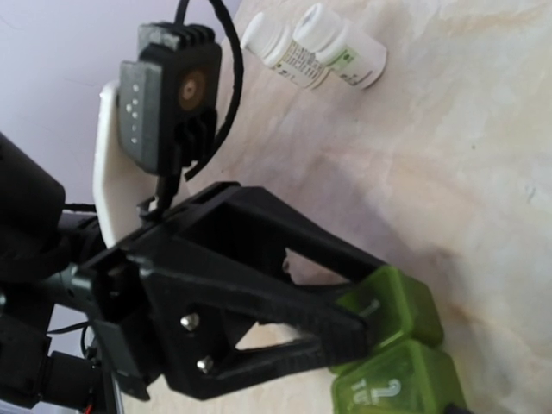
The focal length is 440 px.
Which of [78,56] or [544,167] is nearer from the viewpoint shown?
[544,167]

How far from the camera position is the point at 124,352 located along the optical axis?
158 mm

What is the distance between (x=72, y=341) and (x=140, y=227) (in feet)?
2.10

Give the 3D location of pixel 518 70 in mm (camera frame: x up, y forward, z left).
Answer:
(55, 160, -100)

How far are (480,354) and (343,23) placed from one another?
7.10 inches

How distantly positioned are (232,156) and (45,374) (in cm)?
31.7

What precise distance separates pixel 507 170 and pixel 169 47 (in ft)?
0.42

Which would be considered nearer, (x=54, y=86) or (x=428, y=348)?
(x=428, y=348)

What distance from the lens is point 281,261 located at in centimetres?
21.0

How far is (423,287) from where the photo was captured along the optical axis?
0.15m

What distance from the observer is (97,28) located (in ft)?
1.96

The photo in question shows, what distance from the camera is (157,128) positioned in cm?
14.9

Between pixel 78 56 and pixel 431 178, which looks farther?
pixel 78 56

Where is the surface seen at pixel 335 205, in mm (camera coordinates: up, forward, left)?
(1, 235, -34)

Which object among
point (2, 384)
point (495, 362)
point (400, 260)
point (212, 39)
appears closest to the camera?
point (495, 362)

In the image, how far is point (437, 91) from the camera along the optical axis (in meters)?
0.20

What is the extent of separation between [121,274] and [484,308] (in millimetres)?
132

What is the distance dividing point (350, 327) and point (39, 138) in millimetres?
608

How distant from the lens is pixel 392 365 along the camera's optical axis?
0.437 ft

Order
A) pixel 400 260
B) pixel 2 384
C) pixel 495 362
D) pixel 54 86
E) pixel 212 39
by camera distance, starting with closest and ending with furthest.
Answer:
pixel 495 362, pixel 212 39, pixel 400 260, pixel 2 384, pixel 54 86

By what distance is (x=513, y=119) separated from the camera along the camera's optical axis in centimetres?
15.5

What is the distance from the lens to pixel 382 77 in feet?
0.79

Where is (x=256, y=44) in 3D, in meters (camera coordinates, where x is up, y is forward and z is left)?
(0.108, 0.281, 0.010)
